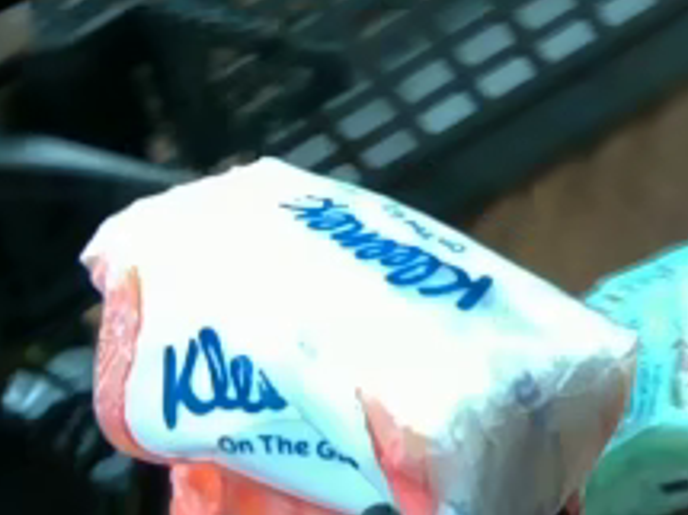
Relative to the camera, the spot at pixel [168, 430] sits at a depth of 4 in.
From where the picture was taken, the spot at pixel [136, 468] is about 20 in away.
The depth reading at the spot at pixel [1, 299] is 12 in.
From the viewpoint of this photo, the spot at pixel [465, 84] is 21 in away.
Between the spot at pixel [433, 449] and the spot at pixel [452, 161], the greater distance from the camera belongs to the spot at pixel [452, 161].
